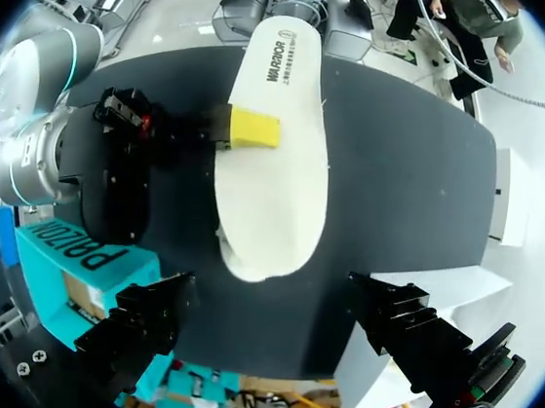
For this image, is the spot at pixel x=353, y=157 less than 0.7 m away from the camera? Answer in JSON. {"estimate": true}
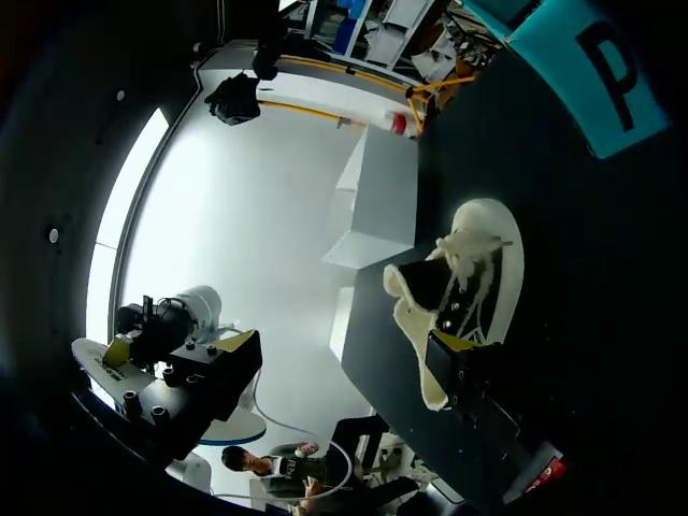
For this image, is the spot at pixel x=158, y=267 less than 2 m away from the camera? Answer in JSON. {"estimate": true}
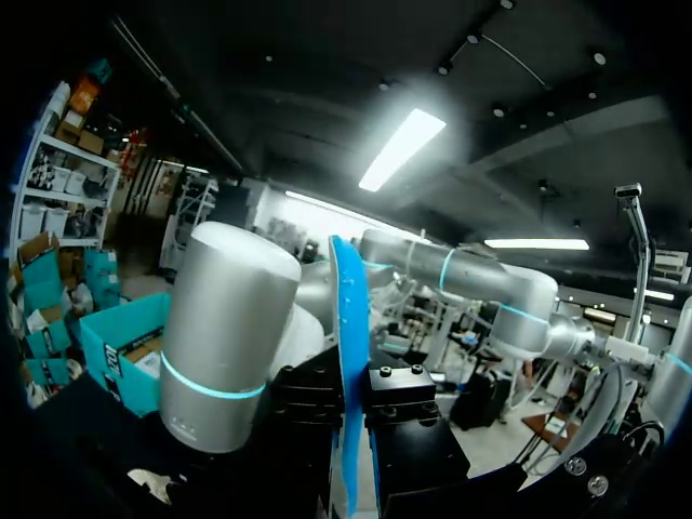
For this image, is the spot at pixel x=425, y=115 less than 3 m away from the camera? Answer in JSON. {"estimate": true}
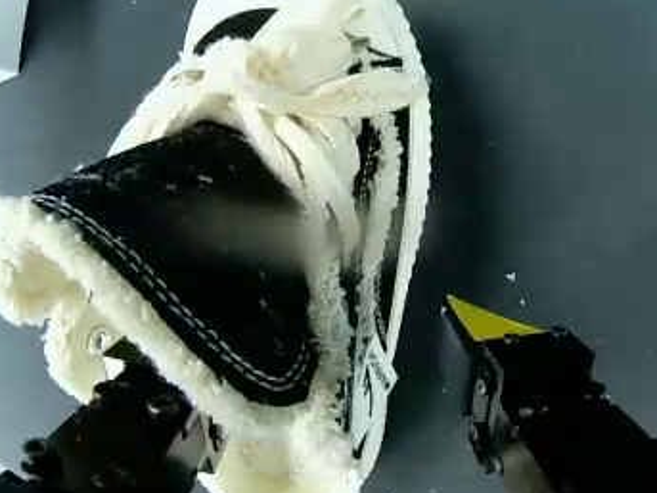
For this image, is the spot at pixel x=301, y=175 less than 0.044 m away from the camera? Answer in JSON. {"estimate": false}
